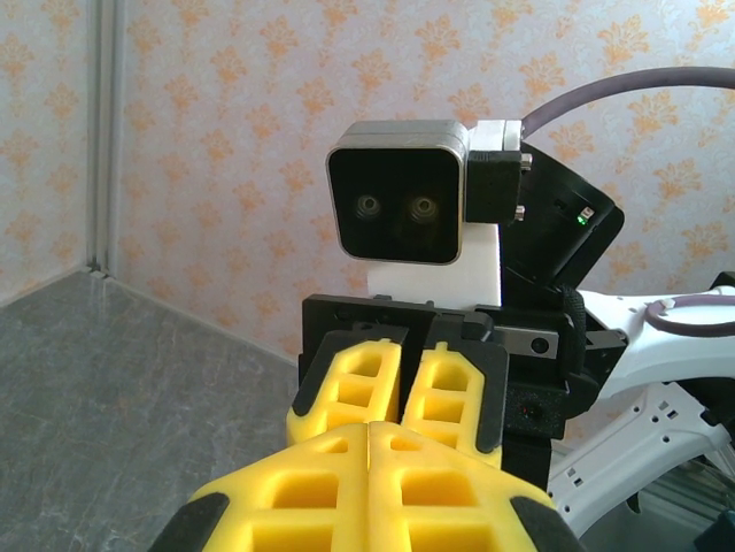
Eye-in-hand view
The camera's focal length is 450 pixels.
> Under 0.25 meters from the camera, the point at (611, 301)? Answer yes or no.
No
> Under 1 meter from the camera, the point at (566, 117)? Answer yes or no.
Yes
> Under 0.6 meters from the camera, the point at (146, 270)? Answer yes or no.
No
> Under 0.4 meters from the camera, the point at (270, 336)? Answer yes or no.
No
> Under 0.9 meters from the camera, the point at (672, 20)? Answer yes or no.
Yes
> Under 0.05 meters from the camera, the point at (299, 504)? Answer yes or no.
No
